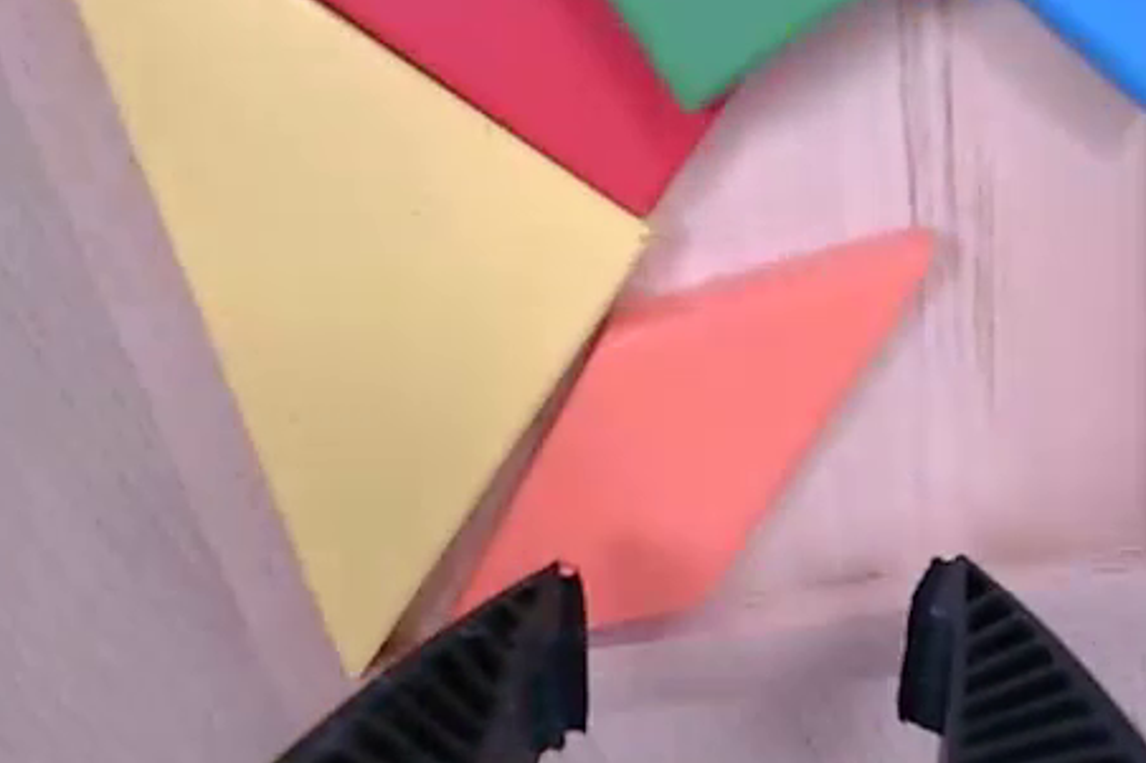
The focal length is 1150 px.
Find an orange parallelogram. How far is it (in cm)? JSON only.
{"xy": [703, 432], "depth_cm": 12.7}
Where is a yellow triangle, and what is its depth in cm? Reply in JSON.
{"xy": [335, 244], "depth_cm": 11.8}
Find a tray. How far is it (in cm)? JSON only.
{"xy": [1048, 366], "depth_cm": 12.8}
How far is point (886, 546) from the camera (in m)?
0.138
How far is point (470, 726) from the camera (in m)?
0.105
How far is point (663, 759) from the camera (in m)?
0.155
